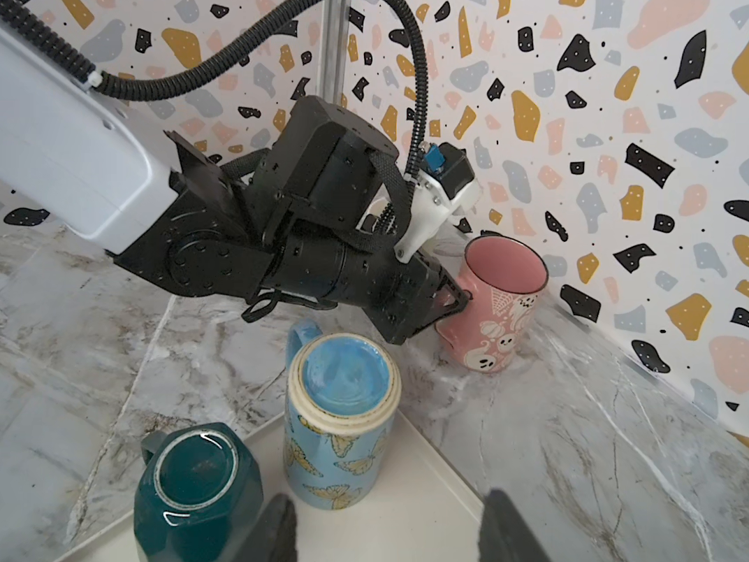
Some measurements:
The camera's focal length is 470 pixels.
(1) Which direction, right or left from the camera's perspective, does the pink mug at pixel (485, 331) travel if someone pushes it directly toward the teal mug at pixel (201, 491)?
a) right b) left
Solution: b) left
(2) Suppose the teal mug at pixel (201, 491) is to be moved into the light blue mug at pixel (341, 369)'s column of the photo. Is the needed shift toward the right?
a) yes b) no
Solution: a) yes
(3) If the items were listed from top to bottom as they appear in the image, would the light blue mug at pixel (341, 369) come after the teal mug at pixel (201, 491)?
a) no b) yes
Solution: a) no
(4) If the pink mug at pixel (485, 331) is pushed straight away from the light blue mug at pixel (341, 369), which way does the pink mug at pixel (485, 331) slide in the image, right or left?
a) right b) left
Solution: a) right
(5) If the photo were a map with north at the top, would the pink mug at pixel (485, 331) be south of the teal mug at pixel (201, 491)?
a) yes b) no
Solution: b) no
